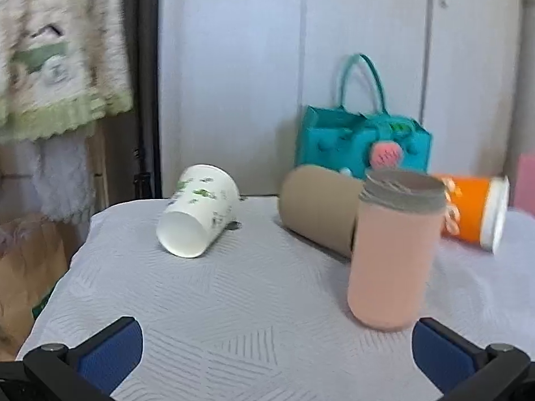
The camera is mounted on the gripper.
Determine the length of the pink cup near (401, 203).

11.9 cm

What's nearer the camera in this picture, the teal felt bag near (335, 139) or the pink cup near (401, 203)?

The pink cup

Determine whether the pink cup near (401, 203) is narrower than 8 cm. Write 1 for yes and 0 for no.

1

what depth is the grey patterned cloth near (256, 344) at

28.8 cm

